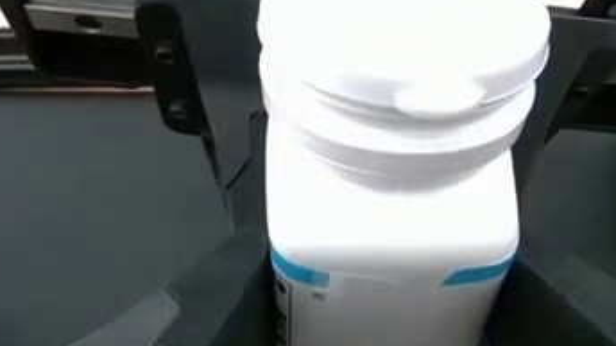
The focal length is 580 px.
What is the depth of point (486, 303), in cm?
8.6
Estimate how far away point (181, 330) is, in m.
0.07
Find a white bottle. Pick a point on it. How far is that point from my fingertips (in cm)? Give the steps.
Where the fingertips would meet: pixel (374, 251), depth: about 11.0 cm
White bottle: pixel (405, 27), depth: about 7.3 cm
Forward = object depth - fingertip depth = 7.3 - 11.0 = -3.7 cm
Right of the fingertips: about 0.1 cm
Down from the fingertips: about -3.4 cm
Straight-line distance = sqrt(forward^2 + right^2 + down^2) = sqrt((-3.7)^2 + 0.1^2 + (-3.4)^2) = 5.0 cm
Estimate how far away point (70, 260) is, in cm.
34.3
